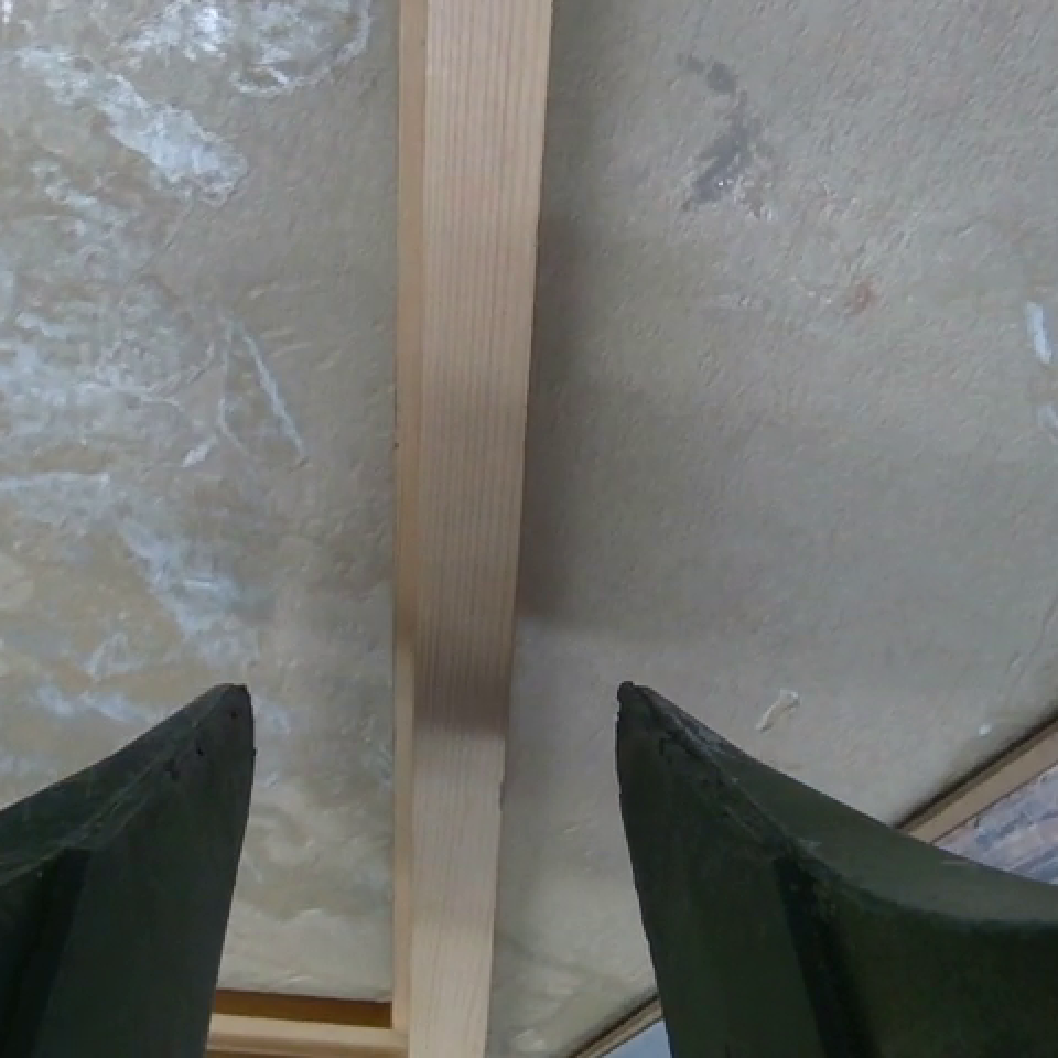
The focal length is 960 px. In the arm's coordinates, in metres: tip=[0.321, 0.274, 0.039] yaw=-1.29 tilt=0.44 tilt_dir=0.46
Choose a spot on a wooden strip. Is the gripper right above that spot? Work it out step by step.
Wooden strip: pixel (477, 42)
Where the gripper would land: (433, 706)
Gap right in the picture ≈ 0.006 m
Gap up in the picture ≈ 0.092 m
Picture right, in the arm's axes = (cos(yaw), sin(yaw)) = (cos(-1.29), sin(-1.29)) = (0.277, -0.961)
Picture up, in the arm's axes = (-sin(yaw), cos(yaw)) = (0.961, 0.277)
Move = gap right × picture right + gap up × picture up = 0.006 × (0.277, -0.961) + 0.092 × (0.961, 0.277) = (0.090, 0.020) m
Target = tip + move = (0.321, 0.274) + (0.090, 0.020) = (0.411, 0.294) m
Distance to move = √(0.090² + 0.020²) = 0.092 m
Lined up (within 0.02 m)? 0.092 ≥ 0.02, so no
